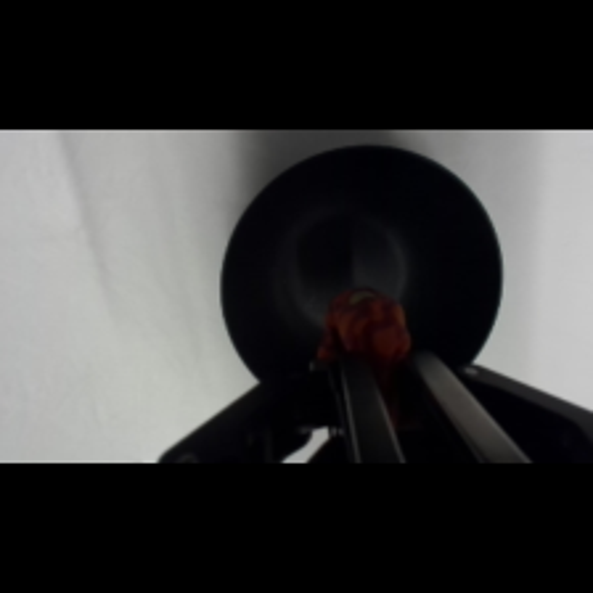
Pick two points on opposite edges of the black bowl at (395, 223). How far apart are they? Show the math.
True size ≈ 17.2 cm
Edges: (226, 267), (498, 251)
Size in the image = √((498 - 226)² + (267 - 251)²) = 272 px
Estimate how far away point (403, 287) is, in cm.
25.9
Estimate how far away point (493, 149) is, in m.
0.237
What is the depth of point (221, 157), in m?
0.235
